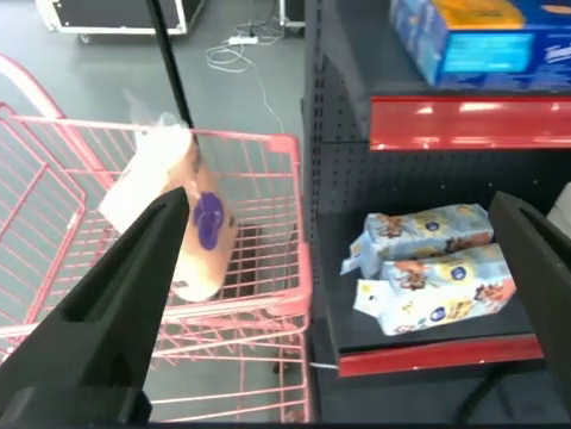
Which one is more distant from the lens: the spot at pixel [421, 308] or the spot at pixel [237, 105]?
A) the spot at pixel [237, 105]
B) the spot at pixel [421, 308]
A)
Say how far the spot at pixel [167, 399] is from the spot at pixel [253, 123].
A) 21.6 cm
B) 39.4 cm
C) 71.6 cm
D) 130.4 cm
D)
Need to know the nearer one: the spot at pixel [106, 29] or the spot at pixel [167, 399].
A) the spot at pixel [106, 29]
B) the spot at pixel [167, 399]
B)
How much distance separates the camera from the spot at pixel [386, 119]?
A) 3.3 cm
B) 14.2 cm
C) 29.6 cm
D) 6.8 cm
C)
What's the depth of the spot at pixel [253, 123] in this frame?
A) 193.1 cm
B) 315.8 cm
A)
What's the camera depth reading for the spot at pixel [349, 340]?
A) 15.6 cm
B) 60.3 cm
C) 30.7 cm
B)
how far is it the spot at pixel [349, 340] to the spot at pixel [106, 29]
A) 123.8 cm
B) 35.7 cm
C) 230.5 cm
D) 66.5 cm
C)
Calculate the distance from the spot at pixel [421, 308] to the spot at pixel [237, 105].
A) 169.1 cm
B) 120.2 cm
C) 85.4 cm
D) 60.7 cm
A)
